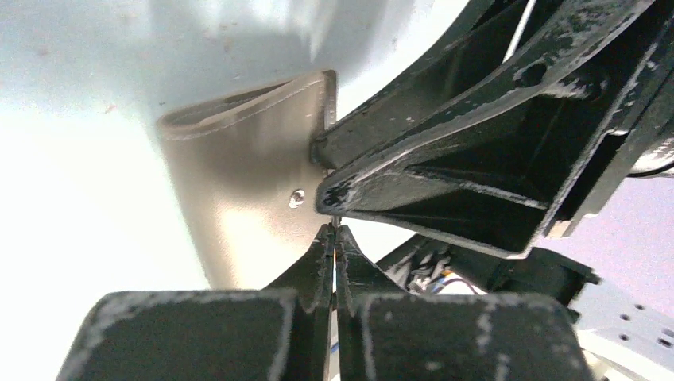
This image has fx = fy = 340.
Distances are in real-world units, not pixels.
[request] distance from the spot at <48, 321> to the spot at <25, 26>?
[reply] 9.3 cm
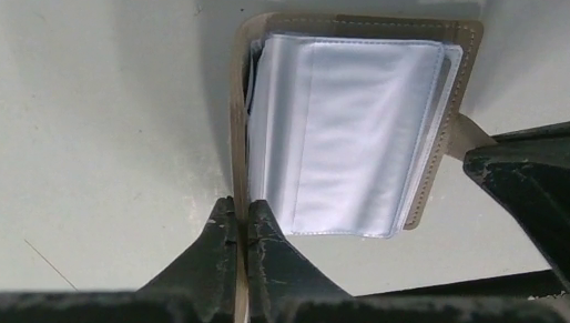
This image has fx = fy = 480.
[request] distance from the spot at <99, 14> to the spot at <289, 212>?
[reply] 11.2 cm
